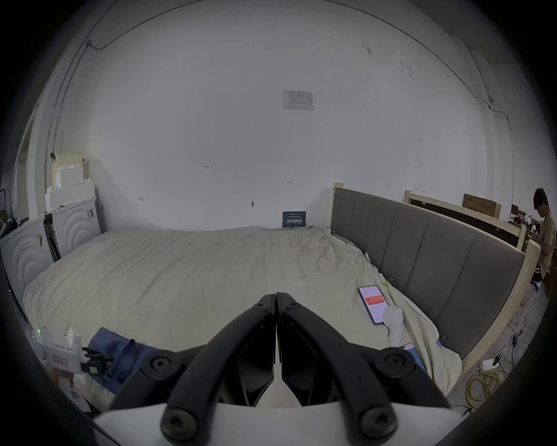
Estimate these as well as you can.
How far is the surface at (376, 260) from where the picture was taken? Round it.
24 inches

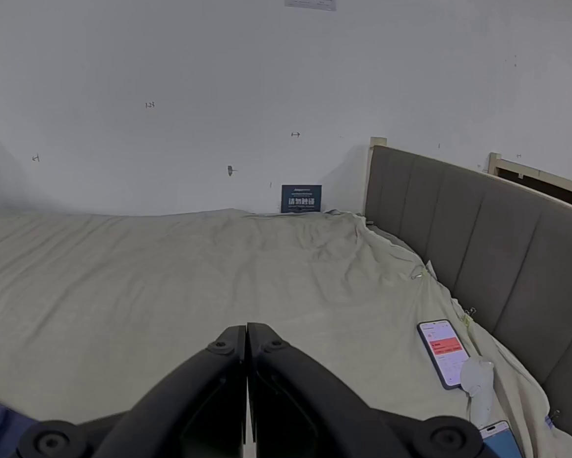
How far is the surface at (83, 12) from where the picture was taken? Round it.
29 inches

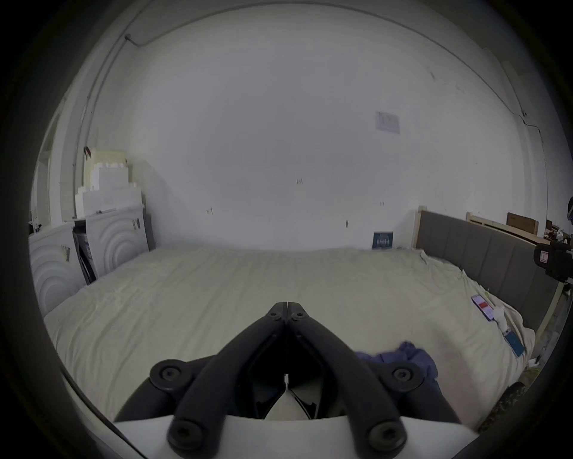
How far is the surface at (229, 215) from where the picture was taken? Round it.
45 inches

